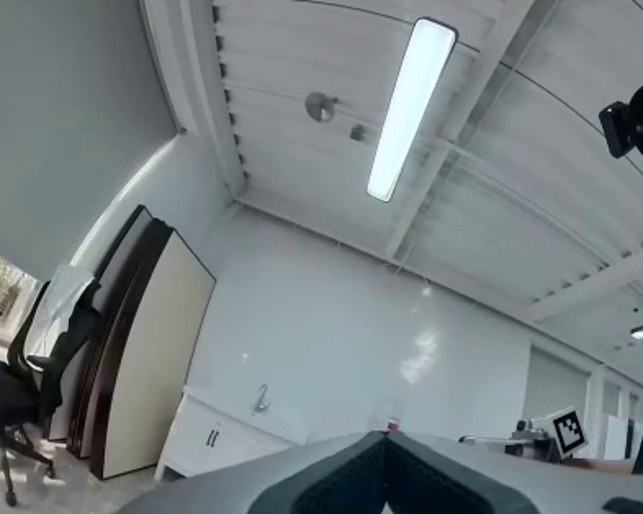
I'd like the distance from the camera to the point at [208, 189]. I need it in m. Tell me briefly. 2.72 meters, roughly.
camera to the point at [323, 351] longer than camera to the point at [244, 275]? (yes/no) no
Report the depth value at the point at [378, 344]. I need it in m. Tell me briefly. 2.36 meters from the camera.
